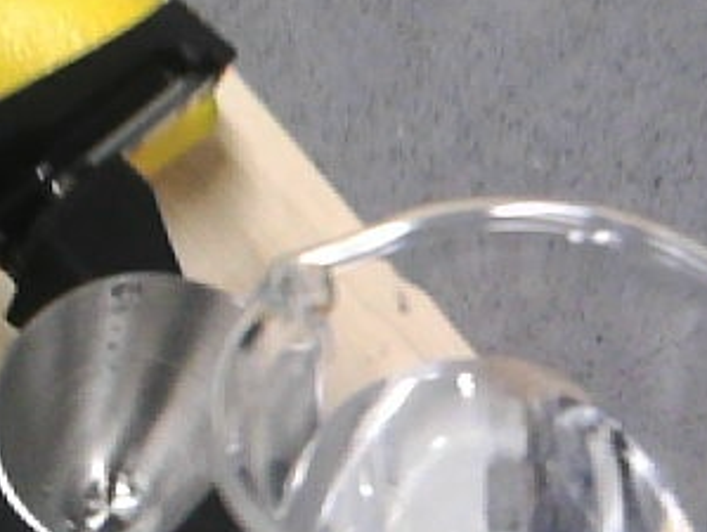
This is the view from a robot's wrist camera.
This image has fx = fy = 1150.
Report the depth value at the point at x=270, y=308. About 148 mm from the camera.
What's the depth to the point at x=526, y=400? Somewhere near 149 mm.
Estimate the distance that separates the point at x=29, y=429 and the point at x=526, y=400. The distance is about 76 mm.
What depth would a depth sensor at the camera report for the point at x=199, y=173? I'd estimate 371 mm.
